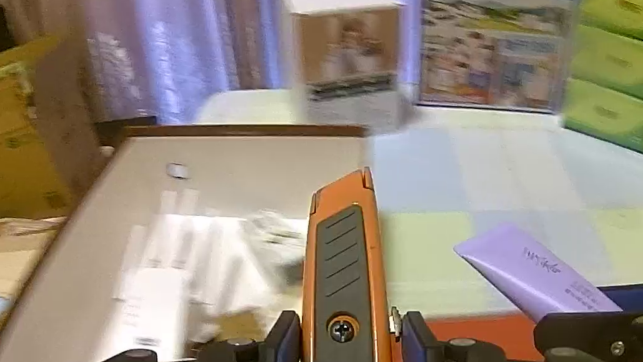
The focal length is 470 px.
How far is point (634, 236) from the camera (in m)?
0.46
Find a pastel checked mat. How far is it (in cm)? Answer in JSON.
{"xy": [555, 199], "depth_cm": 51.7}
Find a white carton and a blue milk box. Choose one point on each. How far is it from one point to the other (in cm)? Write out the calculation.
White carton: pixel (345, 55), depth ~ 53.9 cm
Blue milk box: pixel (498, 11), depth ~ 57.7 cm
Offset across the image ~ 22.4 cm
Depth offset = 57.7 - 53.9 = 3.8 cm
Distance = sqrt(offset across the image**2 + depth offset**2) = sqrt(22.4**2 + 3.8**2) = 22.7 cm
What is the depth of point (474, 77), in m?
0.65
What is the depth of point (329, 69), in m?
0.55
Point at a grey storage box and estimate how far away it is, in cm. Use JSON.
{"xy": [74, 249], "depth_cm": 33.9}
